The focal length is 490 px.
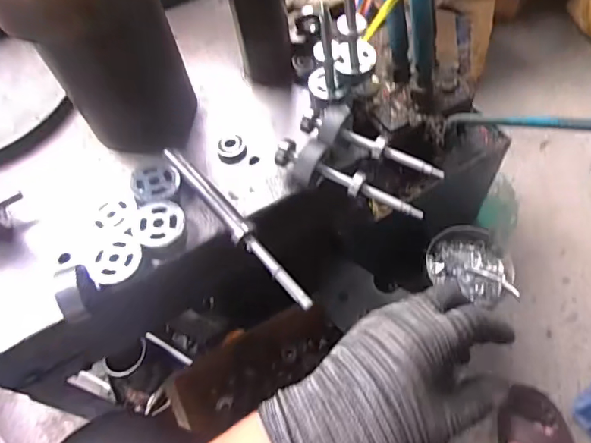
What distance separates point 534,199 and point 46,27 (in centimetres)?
95.5

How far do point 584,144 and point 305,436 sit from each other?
1021mm

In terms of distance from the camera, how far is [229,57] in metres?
0.653

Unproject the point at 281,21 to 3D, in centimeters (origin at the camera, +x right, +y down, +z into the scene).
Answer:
(-1.6, -23.4, 55.2)

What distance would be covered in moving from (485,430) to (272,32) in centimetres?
70.7

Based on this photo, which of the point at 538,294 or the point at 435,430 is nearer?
the point at 435,430

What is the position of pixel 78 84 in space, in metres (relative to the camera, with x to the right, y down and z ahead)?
(-0.219, -0.140, 0.494)

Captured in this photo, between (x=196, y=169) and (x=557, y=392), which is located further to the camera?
(x=557, y=392)

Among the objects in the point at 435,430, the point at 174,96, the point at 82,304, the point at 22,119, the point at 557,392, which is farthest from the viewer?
the point at 557,392

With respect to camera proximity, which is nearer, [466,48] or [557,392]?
[557,392]

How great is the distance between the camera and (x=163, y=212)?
1.699 ft

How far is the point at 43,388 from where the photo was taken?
1.865 feet

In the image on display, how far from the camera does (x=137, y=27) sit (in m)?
0.428

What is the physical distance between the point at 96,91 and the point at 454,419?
1.408 ft

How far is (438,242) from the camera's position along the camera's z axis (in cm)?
75.5

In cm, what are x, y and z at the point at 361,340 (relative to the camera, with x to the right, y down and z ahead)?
(4.6, 7.9, 34.2)

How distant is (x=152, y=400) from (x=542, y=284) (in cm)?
72.4

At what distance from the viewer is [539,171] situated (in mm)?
1042

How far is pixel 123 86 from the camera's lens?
46.8 centimetres

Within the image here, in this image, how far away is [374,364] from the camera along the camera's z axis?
323mm

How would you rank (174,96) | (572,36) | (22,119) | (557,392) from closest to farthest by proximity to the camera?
(174,96)
(22,119)
(557,392)
(572,36)

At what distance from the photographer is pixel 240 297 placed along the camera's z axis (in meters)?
0.937

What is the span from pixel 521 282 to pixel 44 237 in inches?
31.70
